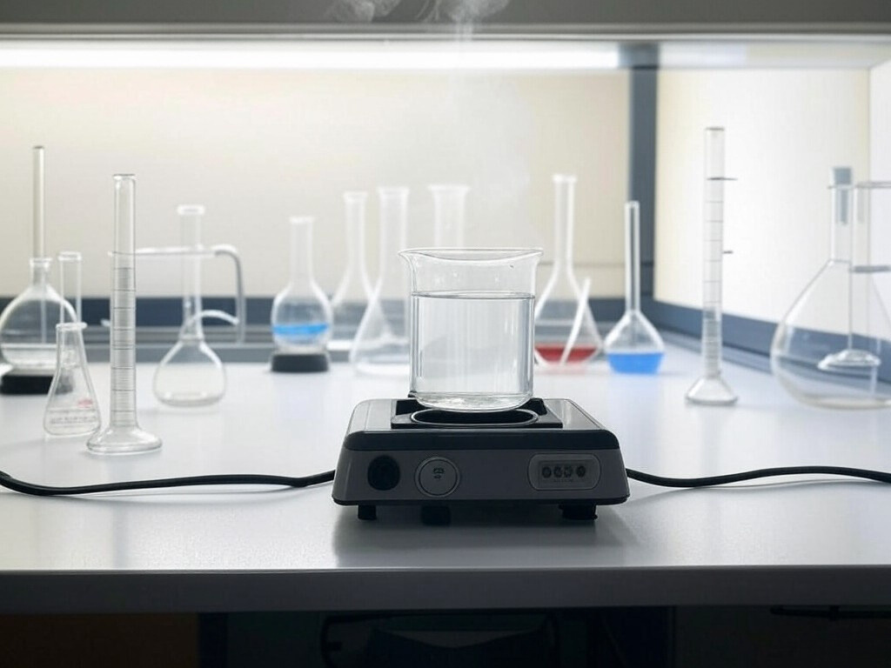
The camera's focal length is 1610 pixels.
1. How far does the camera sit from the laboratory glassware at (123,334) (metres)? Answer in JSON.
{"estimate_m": 1.365}
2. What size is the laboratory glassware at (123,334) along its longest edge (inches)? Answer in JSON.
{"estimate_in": 9.3}
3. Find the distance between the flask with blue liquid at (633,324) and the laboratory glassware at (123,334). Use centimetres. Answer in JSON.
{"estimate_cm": 82.4}
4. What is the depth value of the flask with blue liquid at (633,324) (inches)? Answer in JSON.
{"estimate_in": 79.3}
